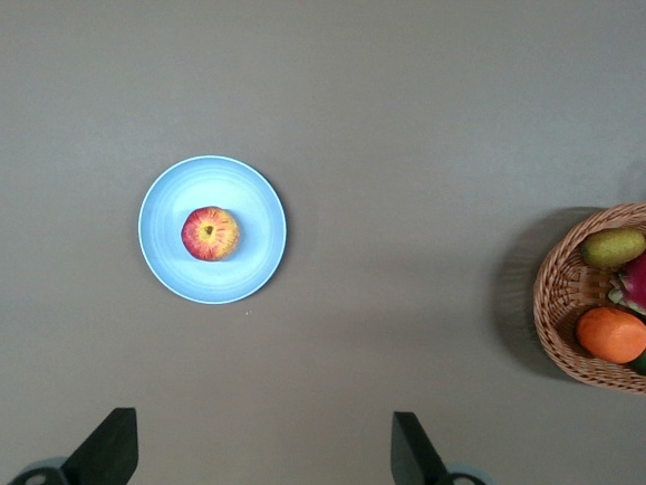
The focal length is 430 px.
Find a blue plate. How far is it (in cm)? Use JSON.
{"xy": [201, 181], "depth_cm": 58.4}
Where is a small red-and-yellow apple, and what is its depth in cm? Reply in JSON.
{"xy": [211, 229], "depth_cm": 54.1}
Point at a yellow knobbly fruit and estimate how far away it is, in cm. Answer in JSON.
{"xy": [607, 248], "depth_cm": 53.7}
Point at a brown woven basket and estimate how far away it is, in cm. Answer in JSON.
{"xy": [570, 287], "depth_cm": 59.4}
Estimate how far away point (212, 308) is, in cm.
62.1
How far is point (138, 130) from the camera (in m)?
0.583
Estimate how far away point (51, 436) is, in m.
0.654
